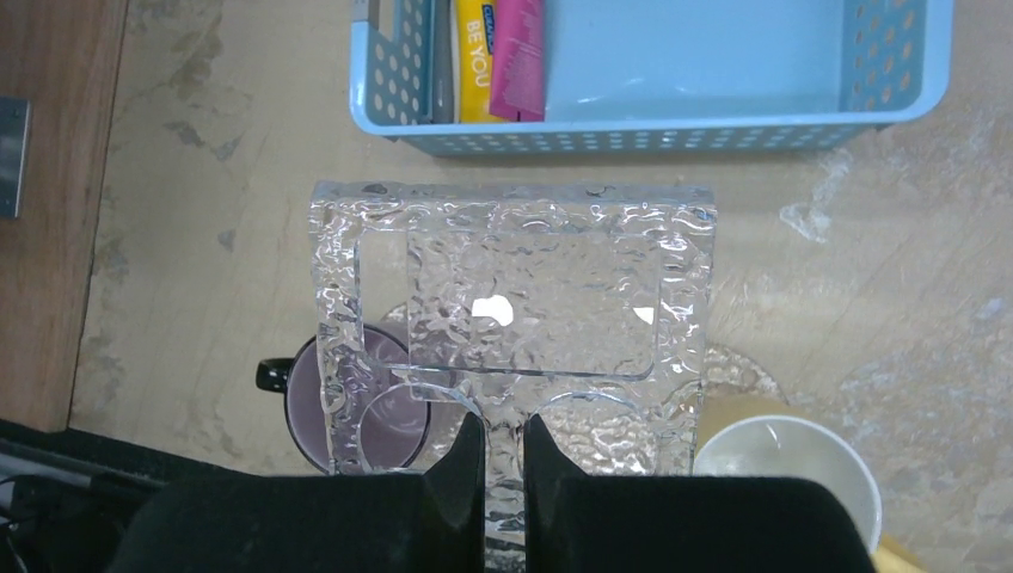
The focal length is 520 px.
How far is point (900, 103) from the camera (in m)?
0.247
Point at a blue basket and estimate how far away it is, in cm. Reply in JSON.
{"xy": [680, 74], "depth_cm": 33.2}
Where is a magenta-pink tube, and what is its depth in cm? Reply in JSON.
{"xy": [519, 66], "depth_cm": 32.7}
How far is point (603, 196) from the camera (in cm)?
12.5
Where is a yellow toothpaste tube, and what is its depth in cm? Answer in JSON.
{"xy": [473, 30], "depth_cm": 33.6}
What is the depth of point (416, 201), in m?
0.128
